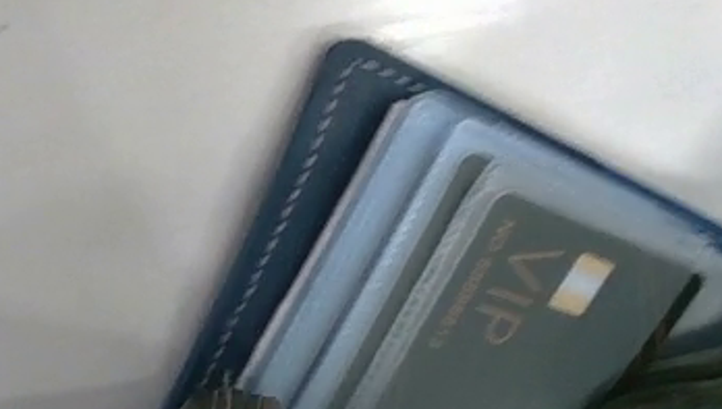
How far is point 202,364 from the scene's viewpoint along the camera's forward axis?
0.479 ft

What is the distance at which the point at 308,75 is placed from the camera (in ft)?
0.465

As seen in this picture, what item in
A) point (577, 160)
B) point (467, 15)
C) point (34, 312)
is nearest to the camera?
point (34, 312)

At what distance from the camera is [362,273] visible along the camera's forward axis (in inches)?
5.79

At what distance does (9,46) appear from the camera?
11.8 centimetres

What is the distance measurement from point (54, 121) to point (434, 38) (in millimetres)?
62

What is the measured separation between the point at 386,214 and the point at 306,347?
0.025 metres

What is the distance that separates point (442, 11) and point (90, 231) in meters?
0.066

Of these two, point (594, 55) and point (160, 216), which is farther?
point (594, 55)

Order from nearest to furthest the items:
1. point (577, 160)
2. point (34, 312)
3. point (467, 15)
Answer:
point (34, 312), point (467, 15), point (577, 160)

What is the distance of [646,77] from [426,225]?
58 millimetres

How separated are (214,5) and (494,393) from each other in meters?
0.084

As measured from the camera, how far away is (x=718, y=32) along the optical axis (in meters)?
0.183

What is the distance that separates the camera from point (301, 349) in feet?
0.481

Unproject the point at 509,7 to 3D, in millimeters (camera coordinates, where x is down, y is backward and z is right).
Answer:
(-32, -156, 24)

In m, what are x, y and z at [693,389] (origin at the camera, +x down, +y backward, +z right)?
(0.035, -0.171, 0.062)

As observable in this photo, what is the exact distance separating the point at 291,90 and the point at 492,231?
4.1cm

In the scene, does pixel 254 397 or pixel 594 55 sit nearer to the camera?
pixel 254 397

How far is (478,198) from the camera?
150mm

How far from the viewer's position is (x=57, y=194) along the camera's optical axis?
12.8 centimetres

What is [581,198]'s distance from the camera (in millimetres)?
158

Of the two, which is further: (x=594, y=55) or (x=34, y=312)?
(x=594, y=55)

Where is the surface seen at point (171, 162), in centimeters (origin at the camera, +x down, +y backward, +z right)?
(-0.6, -13.5, -2.9)
